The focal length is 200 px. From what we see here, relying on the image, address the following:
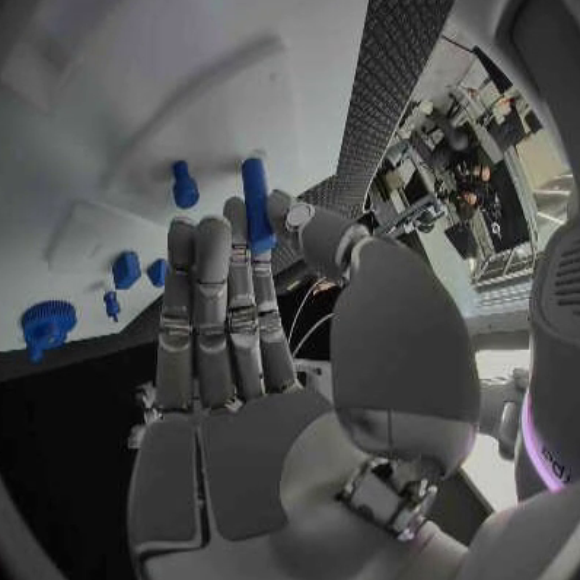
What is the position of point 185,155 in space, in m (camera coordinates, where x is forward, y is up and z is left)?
(0.086, 0.057, 0.057)

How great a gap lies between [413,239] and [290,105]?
124.1 cm

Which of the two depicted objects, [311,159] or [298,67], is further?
[311,159]

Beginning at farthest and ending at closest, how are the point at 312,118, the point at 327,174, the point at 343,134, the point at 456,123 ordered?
the point at 456,123 > the point at 327,174 > the point at 343,134 > the point at 312,118

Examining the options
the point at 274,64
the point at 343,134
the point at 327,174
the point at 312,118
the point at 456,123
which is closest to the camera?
the point at 274,64

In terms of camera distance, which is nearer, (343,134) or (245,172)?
(245,172)

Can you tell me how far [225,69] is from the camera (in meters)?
0.060

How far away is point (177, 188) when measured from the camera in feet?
0.276

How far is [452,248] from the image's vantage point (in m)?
2.236

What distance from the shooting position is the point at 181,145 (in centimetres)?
8.0

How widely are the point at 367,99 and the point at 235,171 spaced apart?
4.71 inches

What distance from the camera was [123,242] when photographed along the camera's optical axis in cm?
11.0

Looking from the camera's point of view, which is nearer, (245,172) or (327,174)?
(245,172)

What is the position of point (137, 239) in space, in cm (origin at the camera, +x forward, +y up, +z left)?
(11.7, 2.8, 11.3)

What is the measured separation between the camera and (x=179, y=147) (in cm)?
8.1

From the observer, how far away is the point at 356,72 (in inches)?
3.73

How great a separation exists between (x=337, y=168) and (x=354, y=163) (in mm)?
34

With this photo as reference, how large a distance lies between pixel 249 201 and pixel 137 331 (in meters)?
0.375

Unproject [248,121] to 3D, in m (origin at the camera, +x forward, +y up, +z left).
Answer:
(0.092, 0.075, 0.024)

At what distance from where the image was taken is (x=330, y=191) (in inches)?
10.42

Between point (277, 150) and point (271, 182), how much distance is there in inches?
1.38

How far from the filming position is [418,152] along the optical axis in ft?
5.521

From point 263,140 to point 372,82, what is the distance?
9.4cm
